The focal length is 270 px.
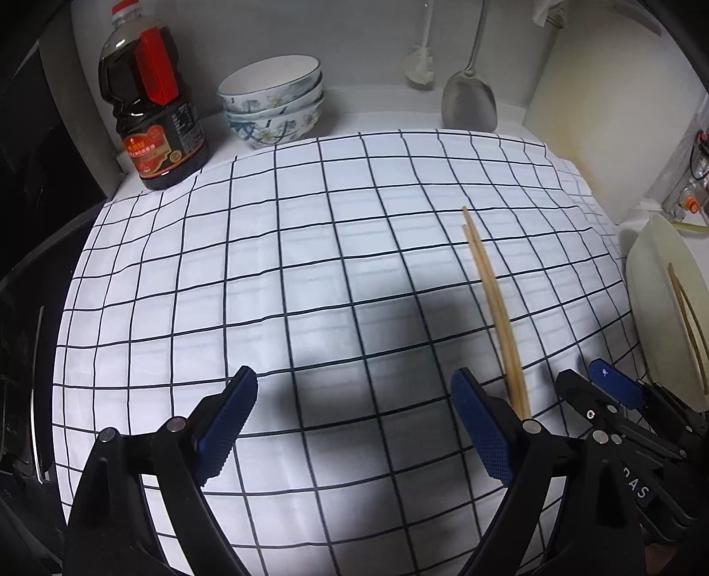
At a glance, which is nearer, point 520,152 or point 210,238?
point 210,238

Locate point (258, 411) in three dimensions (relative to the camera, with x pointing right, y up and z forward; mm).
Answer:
(-60, -73, 153)

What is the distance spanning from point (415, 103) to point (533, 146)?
0.627 feet

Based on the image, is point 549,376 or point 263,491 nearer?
point 263,491

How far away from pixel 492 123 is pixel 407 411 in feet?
1.221

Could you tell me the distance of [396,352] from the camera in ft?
0.581

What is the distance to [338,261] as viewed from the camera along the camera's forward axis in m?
0.208

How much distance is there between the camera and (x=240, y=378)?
9.9 centimetres

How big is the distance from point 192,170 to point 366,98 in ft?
0.860

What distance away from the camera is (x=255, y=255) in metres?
0.208

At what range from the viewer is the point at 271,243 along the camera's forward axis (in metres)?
0.214

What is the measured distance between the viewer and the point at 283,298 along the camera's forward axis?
191mm

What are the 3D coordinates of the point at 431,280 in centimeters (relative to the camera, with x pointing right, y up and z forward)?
(6.0, 1.2, 20.4)

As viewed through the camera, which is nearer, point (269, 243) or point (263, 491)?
point (263, 491)

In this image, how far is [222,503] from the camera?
0.120 m

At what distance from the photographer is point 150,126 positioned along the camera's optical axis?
180 mm

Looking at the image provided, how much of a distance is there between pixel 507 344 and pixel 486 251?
8.7 centimetres

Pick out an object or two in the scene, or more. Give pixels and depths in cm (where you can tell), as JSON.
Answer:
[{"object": "metal spatula", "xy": [469, 97], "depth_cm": 26.2}, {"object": "cloth", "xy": [265, 265], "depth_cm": 20.4}, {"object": "white brush", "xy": [421, 66], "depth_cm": 27.5}, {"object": "chopsticks", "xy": [492, 297], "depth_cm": 19.6}, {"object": "dark sauce bottle", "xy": [150, 102]}, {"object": "cutting board", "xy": [589, 110]}]
